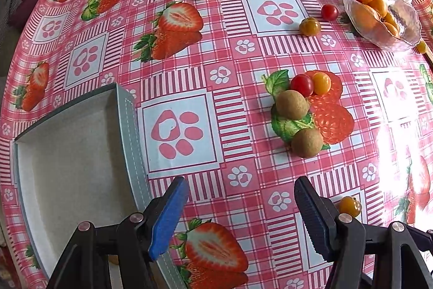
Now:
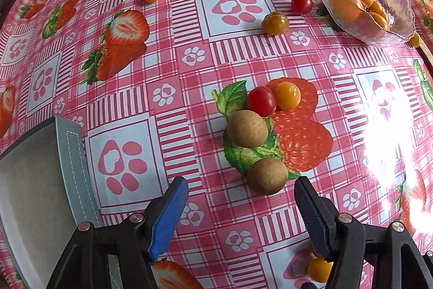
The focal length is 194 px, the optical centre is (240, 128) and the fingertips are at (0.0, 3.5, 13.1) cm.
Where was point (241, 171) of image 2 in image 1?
[284, 140]
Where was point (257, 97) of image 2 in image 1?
[298, 82]
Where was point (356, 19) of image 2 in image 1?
[372, 27]
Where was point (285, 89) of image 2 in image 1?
[319, 78]
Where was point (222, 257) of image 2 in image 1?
[264, 217]
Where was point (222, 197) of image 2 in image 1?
[268, 161]
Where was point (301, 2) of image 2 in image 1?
[329, 11]
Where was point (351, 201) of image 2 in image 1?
[368, 174]
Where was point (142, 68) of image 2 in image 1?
[199, 52]
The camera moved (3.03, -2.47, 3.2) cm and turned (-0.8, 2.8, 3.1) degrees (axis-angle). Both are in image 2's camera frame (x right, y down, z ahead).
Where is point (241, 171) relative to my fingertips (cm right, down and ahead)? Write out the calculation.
Match in image 1: (284, 140)
Lens distortion: small
Without the rotation = (284, 140) rotated by (0.8, -2.8, -3.1) degrees = (275, 135)
Shift in y = 135 − 171 = -36 px
Pixels from centre = 135 − 128 = 7 px
Depth = (focal length × move down − pixels from centre × move ahead) ÷ shift = (194 × (-2.47) − 7 × 3.2) ÷ (-36) = (-479.18 − 22.4) ÷ (-36) = -501.58 ÷ (-36) = 13.9 cm
Right of the camera = (x − centre x) × depth ÷ focal length = (241 − 240) × 13.9 ÷ 194 = 0.1 cm
Down from the camera = (y − centre y) × depth ÷ focal length = (171 − 128) × 13.9 ÷ 194 = 3.1 cm
Offset = (right, down, depth) − fingertips = (0.1, 3.1, 13.9) − (0.0, 3.5, 13.1) = (0.1, -0.4, 0.8) cm
Between the fingers? maybe
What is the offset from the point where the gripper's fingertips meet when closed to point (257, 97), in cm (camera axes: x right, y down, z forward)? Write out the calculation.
Match in image 1: (298, 82)
Lens distortion: too large to triangulate
Estimated depth ≈ 13.0 cm
Right of the camera = (x − centre x) × depth ÷ focal length = (257 − 240) × 13.0 ÷ 194 = 1.1 cm
Down from the camera = (y − centre y) × depth ÷ focal length = (97 − 128) × 13.0 ÷ 194 = -2.1 cm
Offset = (right, down, depth) − fingertips = (1.1, -2.1, 13.0) − (0.0, 3.5, 13.1) = (1.1, -5.6, -0.1) cm
Between the fingers? no
